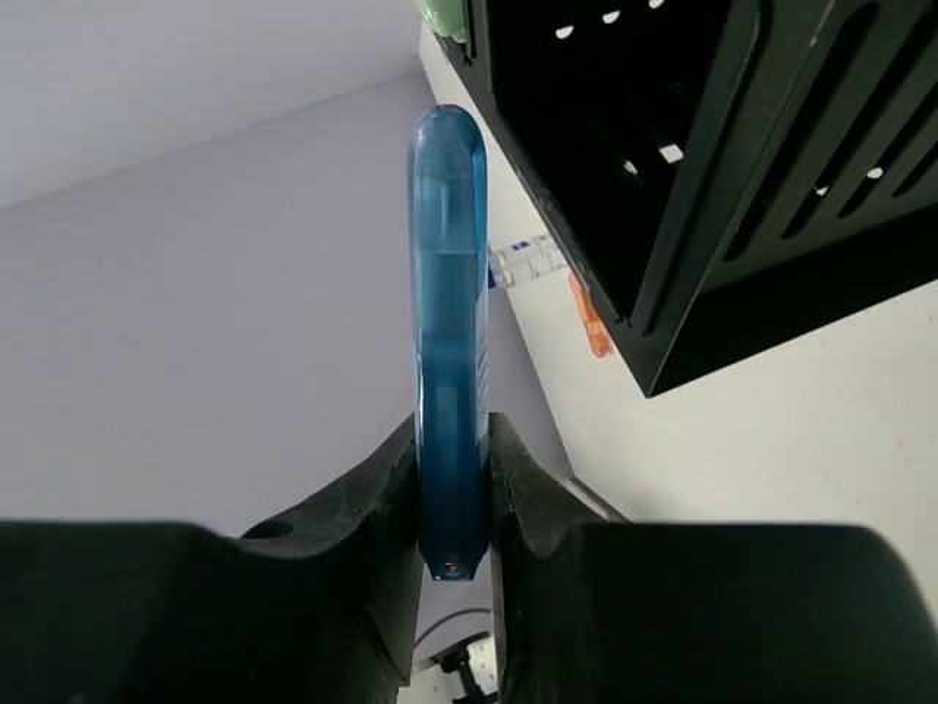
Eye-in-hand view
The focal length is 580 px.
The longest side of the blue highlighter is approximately 3.3 in.
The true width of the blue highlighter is 0.5 in.
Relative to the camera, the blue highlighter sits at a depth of 3.6 in.
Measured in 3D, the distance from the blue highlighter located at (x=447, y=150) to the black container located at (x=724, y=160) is 1.6 in.
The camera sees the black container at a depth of 2.8 in.
